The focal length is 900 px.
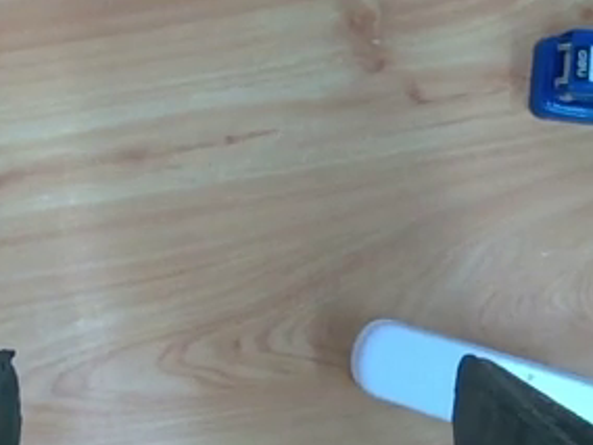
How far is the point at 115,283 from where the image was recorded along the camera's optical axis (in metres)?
0.35

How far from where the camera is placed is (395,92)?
36.8cm

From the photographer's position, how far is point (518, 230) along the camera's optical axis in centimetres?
37.1

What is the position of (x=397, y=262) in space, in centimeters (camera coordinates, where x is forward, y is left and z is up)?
(36.5, -4.0, -1.6)

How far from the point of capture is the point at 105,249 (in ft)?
1.16

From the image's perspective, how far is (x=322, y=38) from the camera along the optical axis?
0.37 m

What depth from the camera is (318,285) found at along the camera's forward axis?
36.2 cm

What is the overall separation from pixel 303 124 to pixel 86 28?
9.4cm

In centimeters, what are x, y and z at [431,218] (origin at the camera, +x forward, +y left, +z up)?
(36.8, -5.3, 0.1)

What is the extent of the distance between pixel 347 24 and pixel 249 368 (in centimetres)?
14.3

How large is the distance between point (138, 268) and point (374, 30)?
134 mm

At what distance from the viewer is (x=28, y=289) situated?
35.0cm

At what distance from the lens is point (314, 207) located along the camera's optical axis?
363mm

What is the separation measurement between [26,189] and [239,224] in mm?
85

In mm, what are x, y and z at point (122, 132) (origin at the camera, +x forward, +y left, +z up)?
(356, 70, 35)

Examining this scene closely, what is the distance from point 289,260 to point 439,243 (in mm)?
61

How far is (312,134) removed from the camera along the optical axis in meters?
0.36

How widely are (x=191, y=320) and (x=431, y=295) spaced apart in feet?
0.32
